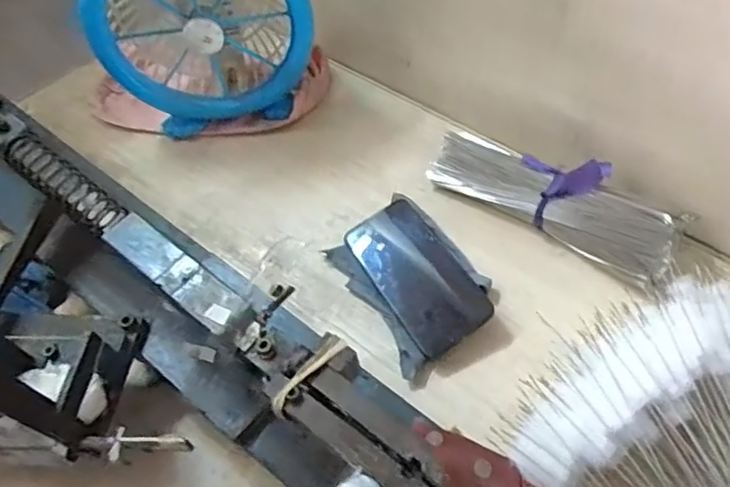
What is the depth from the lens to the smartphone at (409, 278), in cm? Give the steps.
Edge pixels: (376, 212), (467, 337)
Actual span across the view: about 15.0 cm
Span in the image = sqrt((467 - 376)^2 + (337 - 212)^2) = 155 px
Focal length: about 570 px
Depth = focal length * actual span / span in the image = 570 * 15.0 / 155 = 55.2 cm
